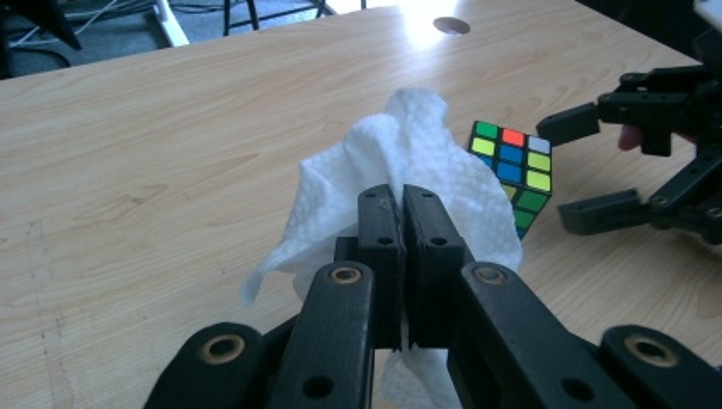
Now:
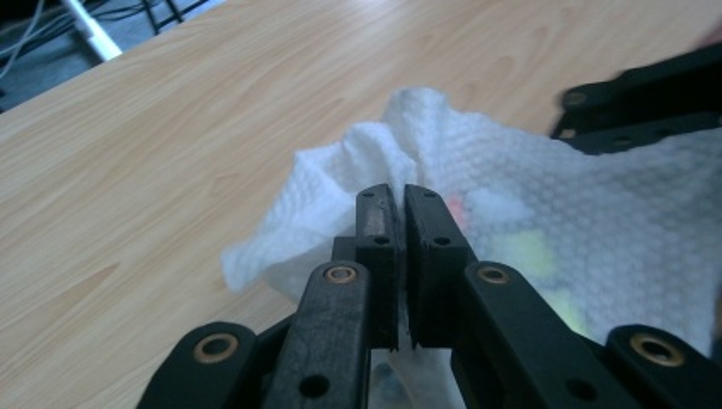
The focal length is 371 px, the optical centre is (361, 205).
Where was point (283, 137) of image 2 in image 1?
[376, 108]
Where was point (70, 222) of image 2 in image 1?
[222, 123]
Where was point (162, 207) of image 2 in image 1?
[289, 129]
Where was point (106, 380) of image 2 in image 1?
[248, 215]
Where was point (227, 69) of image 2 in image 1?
[338, 57]
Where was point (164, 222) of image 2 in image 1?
[290, 138]
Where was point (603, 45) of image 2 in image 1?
hidden
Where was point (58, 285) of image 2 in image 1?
[215, 157]
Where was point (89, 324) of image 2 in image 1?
[237, 183]
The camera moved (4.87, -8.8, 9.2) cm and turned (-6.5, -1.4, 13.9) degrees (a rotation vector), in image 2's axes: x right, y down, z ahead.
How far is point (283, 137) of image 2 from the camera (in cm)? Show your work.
Match in image 1: (376, 108)
Lens distortion: small
With the camera's turn undone = (376, 108) rotated by (6.5, 1.4, -13.9) degrees = (356, 60)
Shift in y = 60 - 137 = -77 px
Pixels from centre = 60 - 205 = -145 px
Depth = (focal length * move down - pixels from centre * move ahead) / shift = (371 * (-8.8) - (-145) * 9.2) / (-77) = (-3264.8 - (-1334)) / (-77) = -1930.8 / (-77) = 25.1 cm
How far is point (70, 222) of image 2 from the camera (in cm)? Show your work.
Match in image 1: (222, 123)
Lens distortion: small
With the camera's turn undone = (222, 123) rotated by (6.5, 1.4, -13.9) degrees = (208, 115)
Shift in x = 208 - 70 = 138 px
Pixels from centre = 208 - 361 = -153 px
Depth = (focal length * move right - pixels from centre * move ahead) / shift = (371 * 4.87 - (-153) * 9.2) / 138 = (1806.77 - (-1407.6)) / 138 = 3214.37 / 138 = 23.3 cm
